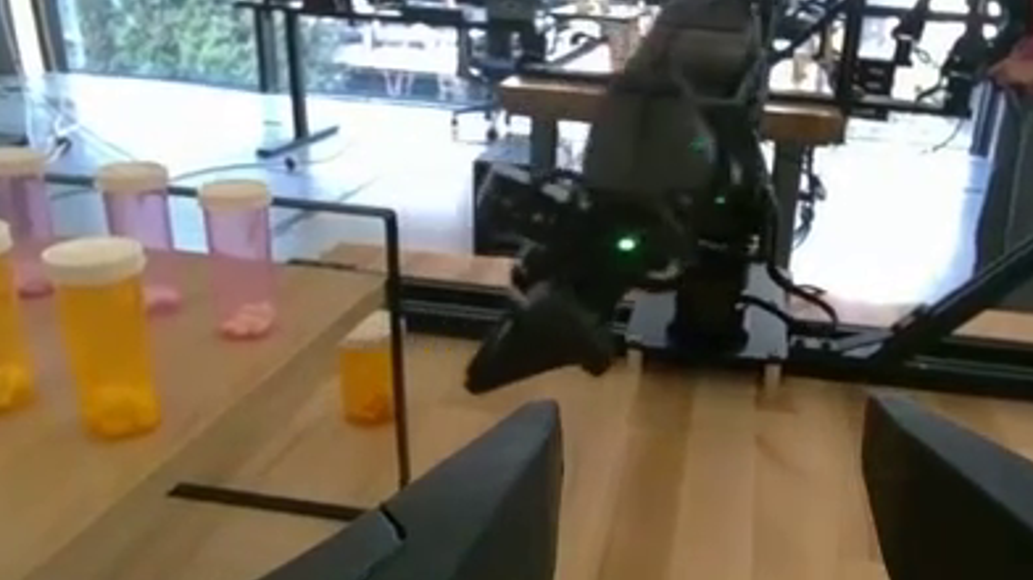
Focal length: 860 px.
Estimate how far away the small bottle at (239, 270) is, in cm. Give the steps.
Actual size ≈ 6.4 cm
Edge pixels: (233, 180), (244, 337)
Size in the image = √((244 − 233)² + (337 − 180)²) = 157 px
Distance from the camera = focal length × actual size / size in the image = 860 × 6.4 / 157 = 35.1 cm
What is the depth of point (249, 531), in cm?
45.9
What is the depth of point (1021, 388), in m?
0.66
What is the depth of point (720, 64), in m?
0.49
